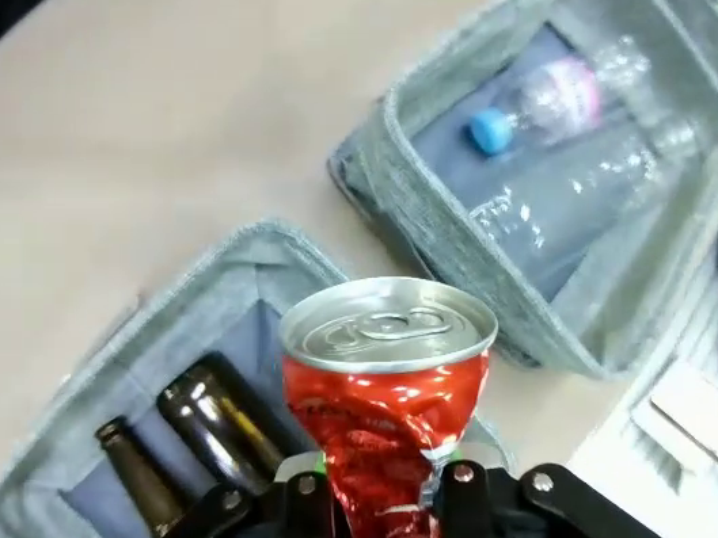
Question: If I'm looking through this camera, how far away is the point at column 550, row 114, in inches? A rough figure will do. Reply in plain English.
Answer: The range from the camera to the point at column 550, row 114 is 13 inches.

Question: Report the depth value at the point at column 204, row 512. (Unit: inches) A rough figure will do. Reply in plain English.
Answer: The point at column 204, row 512 lies at roughly 4 inches from the camera.

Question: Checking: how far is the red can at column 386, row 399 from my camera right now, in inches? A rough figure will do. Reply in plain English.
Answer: The range from the camera to the red can at column 386, row 399 is 4 inches.

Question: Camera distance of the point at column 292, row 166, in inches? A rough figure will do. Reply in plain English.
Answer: The picture puts the point at column 292, row 166 at a depth of 13 inches.

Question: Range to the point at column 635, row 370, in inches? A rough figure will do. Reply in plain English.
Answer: Relative to the camera, the point at column 635, row 370 sits at a depth of 10 inches.

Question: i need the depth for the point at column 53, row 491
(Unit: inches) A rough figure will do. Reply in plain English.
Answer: From the look of it, the point at column 53, row 491 is 11 inches from the camera.

